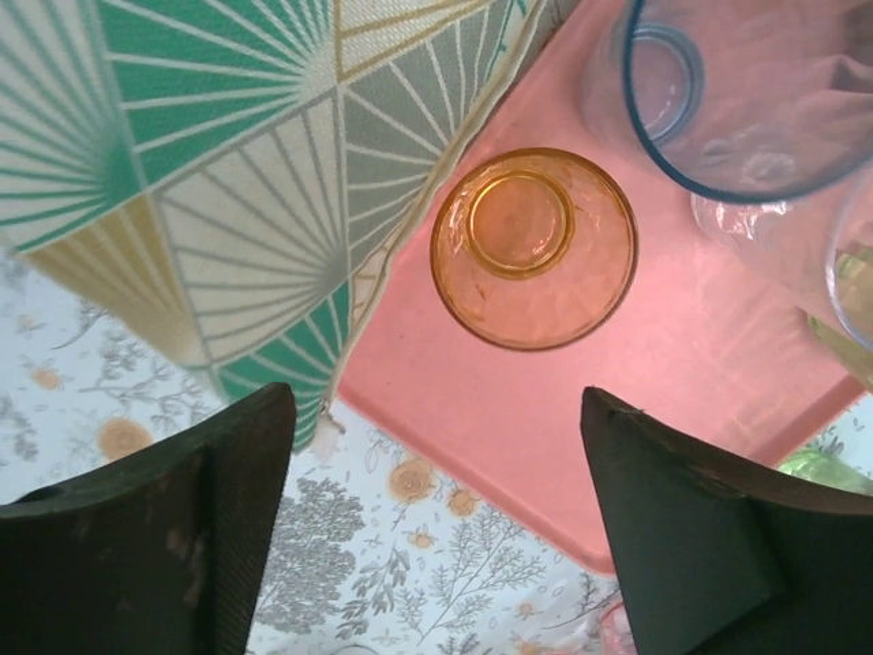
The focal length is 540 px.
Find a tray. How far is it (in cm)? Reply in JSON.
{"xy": [704, 347], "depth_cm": 31.8}
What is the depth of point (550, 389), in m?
0.33
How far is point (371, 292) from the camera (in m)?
0.25
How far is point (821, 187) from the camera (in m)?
0.15
